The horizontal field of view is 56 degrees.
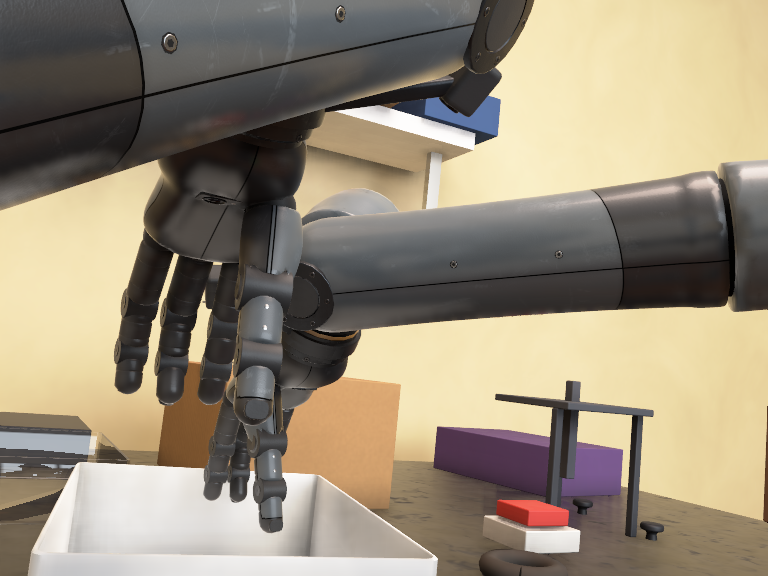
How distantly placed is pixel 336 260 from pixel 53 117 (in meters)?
0.282

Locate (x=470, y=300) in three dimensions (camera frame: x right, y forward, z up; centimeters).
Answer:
(4.8, 39.9, -0.7)

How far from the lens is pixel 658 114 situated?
236.7 centimetres

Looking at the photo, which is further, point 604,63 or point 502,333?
point 604,63

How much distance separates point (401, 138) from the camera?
1.634 m

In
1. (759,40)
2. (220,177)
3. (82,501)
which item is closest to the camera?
(220,177)

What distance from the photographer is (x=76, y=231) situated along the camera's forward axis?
1517mm

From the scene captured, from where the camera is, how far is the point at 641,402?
2.259 meters

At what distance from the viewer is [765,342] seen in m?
2.561

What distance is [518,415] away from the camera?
203.2 cm

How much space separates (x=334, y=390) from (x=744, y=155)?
7.028ft

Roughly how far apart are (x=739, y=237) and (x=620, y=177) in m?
2.037

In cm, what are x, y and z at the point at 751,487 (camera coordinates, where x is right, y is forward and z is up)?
(126.0, 248.2, -68.4)

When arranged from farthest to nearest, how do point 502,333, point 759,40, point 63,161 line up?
point 759,40
point 502,333
point 63,161

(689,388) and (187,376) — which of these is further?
(689,388)

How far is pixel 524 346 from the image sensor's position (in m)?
2.055

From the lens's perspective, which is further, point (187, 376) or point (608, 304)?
point (187, 376)

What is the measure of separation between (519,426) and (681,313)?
2.446ft

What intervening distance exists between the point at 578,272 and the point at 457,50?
16.4cm

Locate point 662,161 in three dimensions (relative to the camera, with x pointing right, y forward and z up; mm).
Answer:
(909, 2364, 413)

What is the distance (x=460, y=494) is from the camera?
124.6 centimetres

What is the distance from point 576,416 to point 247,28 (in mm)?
970

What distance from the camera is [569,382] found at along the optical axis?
1.058 meters
